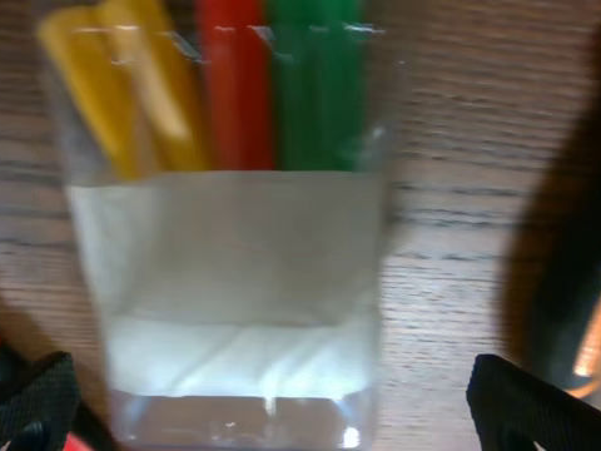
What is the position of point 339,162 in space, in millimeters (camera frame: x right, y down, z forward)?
(7, -12, 79)

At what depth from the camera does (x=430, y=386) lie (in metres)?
0.143

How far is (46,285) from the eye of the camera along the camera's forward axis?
4.45 inches

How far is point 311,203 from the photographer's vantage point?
0.074 m

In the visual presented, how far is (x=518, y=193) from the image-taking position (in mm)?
115

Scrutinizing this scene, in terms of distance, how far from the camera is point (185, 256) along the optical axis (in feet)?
0.252

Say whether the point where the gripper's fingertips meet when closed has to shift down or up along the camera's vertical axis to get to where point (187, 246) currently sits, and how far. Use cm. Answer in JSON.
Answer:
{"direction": "up", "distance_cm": 3.1}

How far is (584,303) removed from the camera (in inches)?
4.26

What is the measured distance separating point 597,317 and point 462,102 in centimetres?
6.4

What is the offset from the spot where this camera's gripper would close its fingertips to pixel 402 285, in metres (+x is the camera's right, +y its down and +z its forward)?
(0.038, -0.017, 0.030)

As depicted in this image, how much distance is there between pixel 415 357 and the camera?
137 millimetres

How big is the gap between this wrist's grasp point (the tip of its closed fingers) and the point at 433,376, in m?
0.073

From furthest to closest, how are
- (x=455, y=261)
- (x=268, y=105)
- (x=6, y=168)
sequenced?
(x=455, y=261), (x=6, y=168), (x=268, y=105)

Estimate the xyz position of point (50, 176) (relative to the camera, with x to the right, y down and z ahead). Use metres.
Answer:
(-0.065, -0.013, 0.100)

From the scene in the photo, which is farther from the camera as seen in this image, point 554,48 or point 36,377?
point 554,48

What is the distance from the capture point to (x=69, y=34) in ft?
0.230

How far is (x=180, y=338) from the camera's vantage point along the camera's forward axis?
3.21 inches

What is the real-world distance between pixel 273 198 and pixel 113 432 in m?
0.121

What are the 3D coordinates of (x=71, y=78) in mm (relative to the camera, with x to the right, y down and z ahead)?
(-42, -27, 72)

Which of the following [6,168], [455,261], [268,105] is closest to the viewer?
[268,105]

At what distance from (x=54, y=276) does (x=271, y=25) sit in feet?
0.304

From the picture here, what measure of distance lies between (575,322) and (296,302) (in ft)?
0.259

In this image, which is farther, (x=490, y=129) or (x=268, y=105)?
(x=490, y=129)

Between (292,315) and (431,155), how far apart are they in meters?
0.057

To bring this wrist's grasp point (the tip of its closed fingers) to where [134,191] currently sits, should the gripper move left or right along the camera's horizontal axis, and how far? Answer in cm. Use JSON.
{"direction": "left", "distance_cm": 2.3}

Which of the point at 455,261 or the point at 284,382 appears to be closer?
the point at 284,382
